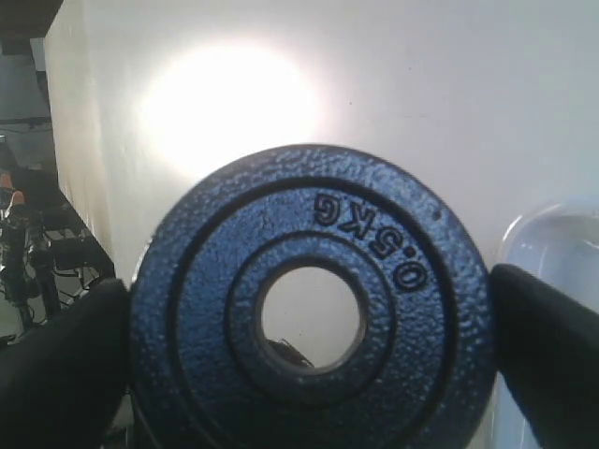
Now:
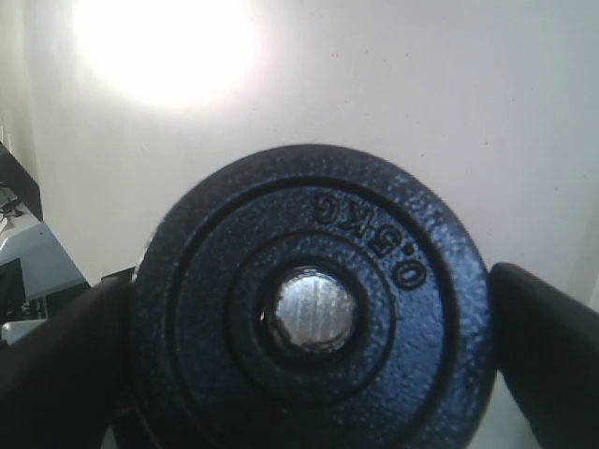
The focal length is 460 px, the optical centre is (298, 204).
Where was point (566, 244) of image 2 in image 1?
hidden
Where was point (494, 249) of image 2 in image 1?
hidden
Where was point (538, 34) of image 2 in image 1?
[428, 124]
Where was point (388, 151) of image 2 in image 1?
hidden
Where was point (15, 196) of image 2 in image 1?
[98, 274]
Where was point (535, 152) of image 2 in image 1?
hidden
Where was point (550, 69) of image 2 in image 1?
[439, 152]
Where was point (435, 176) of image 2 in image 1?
hidden
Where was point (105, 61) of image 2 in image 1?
[156, 155]
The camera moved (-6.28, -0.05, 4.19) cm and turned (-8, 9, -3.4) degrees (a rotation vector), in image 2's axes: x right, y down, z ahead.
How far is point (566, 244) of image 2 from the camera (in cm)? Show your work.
Same point in image 1: hidden, so can't triangulate
Depth ≈ 18.4 cm
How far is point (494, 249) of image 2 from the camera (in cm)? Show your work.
Same point in image 1: hidden, so can't triangulate
Depth ≈ 20.8 cm
